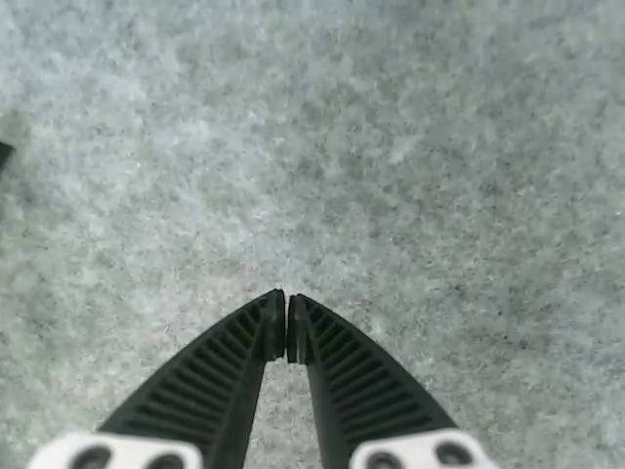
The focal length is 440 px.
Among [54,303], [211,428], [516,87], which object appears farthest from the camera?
[54,303]

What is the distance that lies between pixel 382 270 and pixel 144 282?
0.269 feet

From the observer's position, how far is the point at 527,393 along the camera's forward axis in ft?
0.517

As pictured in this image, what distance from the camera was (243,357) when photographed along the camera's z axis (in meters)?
0.102

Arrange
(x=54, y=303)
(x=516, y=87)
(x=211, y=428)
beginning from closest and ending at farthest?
(x=211, y=428) < (x=516, y=87) < (x=54, y=303)

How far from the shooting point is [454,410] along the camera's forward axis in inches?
6.32

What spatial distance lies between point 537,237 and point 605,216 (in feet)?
0.072

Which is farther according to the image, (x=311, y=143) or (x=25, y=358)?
(x=25, y=358)

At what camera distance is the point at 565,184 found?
14.1cm

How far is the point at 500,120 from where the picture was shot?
0.137 meters

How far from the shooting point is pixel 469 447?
74 millimetres

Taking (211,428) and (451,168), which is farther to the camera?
(451,168)

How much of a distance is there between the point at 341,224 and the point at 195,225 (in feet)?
0.160

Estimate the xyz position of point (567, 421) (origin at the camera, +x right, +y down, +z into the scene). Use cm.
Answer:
(9.3, 6.9, 15.9)

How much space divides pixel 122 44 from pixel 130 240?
6.2 cm

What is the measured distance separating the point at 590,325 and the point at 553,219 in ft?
0.133

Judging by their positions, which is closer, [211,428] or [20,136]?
[211,428]

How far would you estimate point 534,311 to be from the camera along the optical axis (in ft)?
0.494

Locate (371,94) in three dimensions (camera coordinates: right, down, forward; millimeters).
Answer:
(19, -42, 137)

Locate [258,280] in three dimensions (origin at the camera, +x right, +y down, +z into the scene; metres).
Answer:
(-0.017, 0.017, 0.152)

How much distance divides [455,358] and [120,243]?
12.2cm

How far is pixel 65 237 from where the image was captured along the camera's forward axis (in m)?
0.152

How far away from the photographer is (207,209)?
0.483 ft
